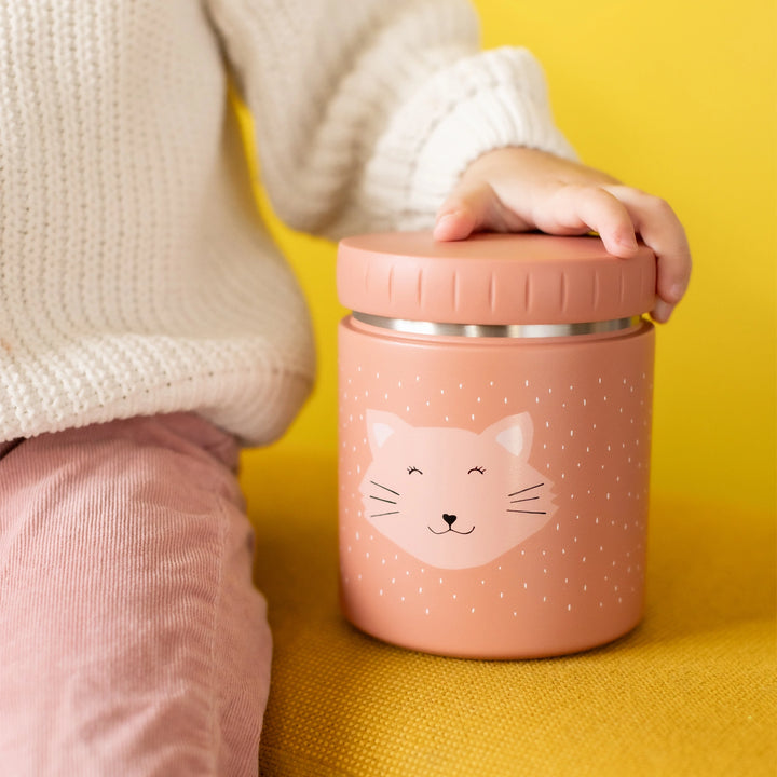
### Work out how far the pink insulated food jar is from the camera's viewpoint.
Roughly 46.2 cm from the viewpoint.

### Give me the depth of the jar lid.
Maybe 45.2 cm.

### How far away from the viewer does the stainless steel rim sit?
It's 45.9 cm away.

